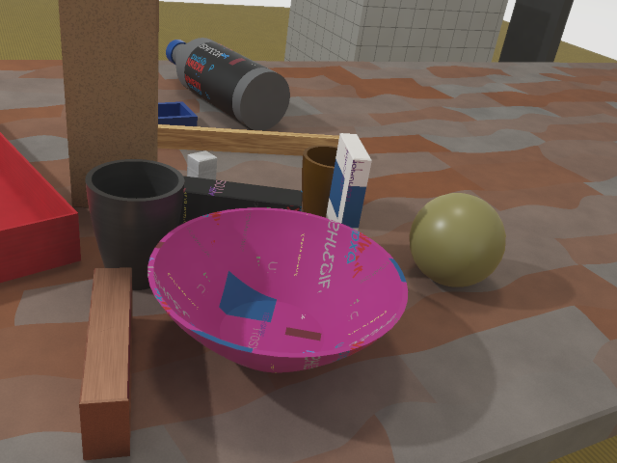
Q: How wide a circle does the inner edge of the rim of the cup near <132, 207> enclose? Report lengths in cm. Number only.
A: 5.1
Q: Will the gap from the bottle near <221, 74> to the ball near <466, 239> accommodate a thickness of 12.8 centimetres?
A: Yes.
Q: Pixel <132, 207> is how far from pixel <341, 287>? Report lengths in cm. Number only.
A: 13.4
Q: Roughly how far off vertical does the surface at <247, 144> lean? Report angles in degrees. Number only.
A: 0
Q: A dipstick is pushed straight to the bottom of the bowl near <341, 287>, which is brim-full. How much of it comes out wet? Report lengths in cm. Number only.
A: 4.5
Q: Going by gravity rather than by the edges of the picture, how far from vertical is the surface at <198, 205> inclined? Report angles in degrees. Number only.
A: 0
